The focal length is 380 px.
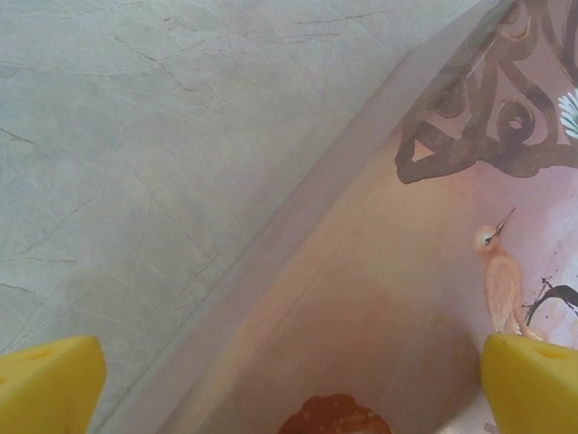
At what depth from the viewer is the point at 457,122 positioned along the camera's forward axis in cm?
9.2

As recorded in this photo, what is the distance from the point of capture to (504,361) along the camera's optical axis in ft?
0.277

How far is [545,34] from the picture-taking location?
0.100 meters

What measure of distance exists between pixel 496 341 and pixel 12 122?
17.1 centimetres

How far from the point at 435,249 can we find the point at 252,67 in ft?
0.382

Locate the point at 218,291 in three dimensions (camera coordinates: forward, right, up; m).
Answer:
(0.155, -0.029, -0.031)

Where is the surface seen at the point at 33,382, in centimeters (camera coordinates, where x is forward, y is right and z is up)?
(7.0, -4.8, -3.1)

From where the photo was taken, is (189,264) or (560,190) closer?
(560,190)

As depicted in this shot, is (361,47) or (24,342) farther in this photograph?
(361,47)

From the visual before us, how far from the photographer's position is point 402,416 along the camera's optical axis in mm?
87

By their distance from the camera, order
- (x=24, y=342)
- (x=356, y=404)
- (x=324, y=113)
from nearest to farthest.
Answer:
1. (x=356, y=404)
2. (x=24, y=342)
3. (x=324, y=113)

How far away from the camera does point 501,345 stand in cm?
8.6

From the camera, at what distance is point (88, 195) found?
0.471 ft

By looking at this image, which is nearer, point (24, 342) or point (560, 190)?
point (560, 190)

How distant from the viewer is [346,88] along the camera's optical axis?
0.178 metres

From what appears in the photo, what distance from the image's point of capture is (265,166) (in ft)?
0.542

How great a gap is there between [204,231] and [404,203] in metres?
0.094

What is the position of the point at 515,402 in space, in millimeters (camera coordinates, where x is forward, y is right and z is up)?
(81, 49, -40)

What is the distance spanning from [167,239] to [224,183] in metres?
0.033

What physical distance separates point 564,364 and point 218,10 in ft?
0.554

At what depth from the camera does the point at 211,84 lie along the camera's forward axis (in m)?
0.158

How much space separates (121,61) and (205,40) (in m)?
0.035

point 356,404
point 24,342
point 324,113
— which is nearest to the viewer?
point 356,404
